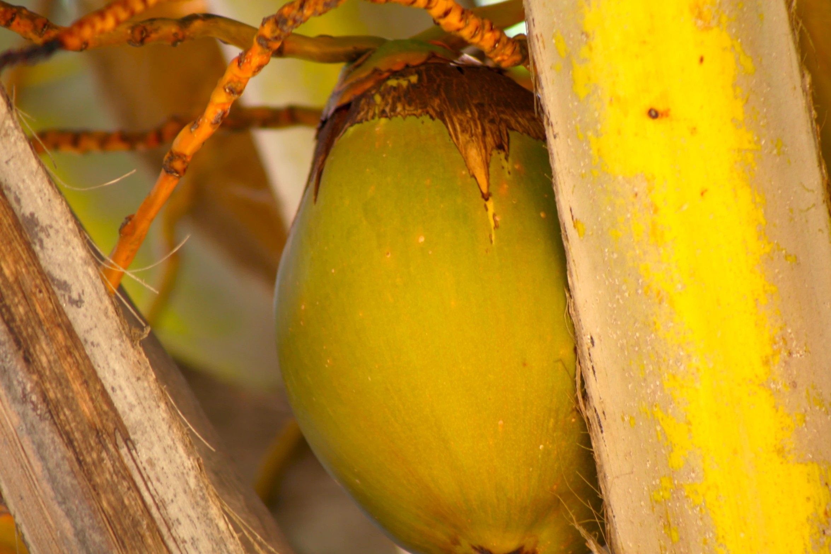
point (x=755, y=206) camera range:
42.8cm
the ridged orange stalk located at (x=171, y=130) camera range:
61.8cm
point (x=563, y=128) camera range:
44.5cm
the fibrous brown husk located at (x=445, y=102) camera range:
50.7cm
